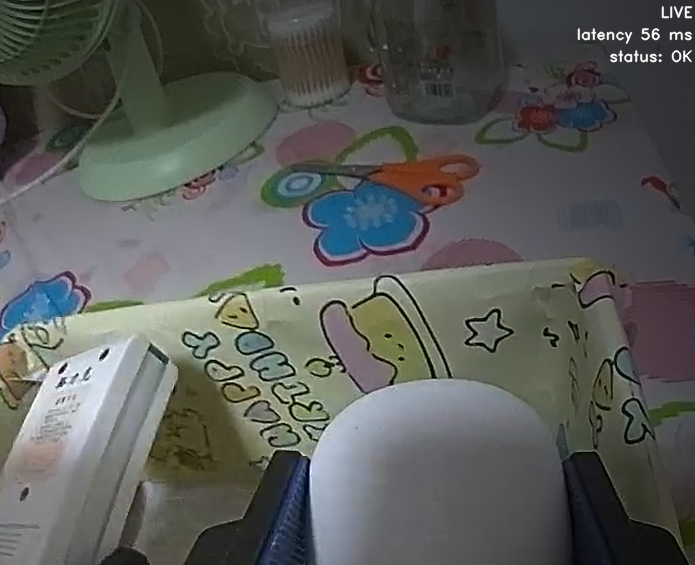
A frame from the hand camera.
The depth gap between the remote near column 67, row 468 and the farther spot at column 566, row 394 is 40 mm.
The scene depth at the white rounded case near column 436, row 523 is 102 mm.
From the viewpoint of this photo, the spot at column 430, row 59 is 408 mm away.
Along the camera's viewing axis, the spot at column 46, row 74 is 401 mm out.
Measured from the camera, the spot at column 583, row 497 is 97 mm away.
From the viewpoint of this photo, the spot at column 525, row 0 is 517 mm away.
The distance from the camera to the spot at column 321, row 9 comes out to 480 mm.
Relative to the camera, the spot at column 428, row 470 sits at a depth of 107 mm.
